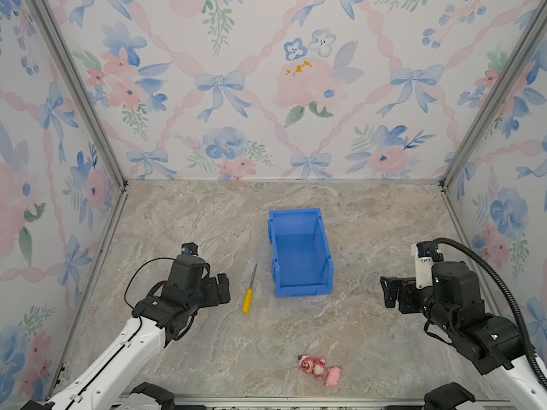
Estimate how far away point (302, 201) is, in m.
1.17
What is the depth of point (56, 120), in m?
0.90
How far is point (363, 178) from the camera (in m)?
1.25
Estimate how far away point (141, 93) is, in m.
1.00
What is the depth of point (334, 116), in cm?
106.1
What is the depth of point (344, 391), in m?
0.80
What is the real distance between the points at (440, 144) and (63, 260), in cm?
121.0
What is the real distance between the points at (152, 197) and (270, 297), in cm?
55.5
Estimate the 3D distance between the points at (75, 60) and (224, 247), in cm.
65.6
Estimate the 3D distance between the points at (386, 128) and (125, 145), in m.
0.86
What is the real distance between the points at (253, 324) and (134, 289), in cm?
35.2
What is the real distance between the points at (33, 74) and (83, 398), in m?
0.74
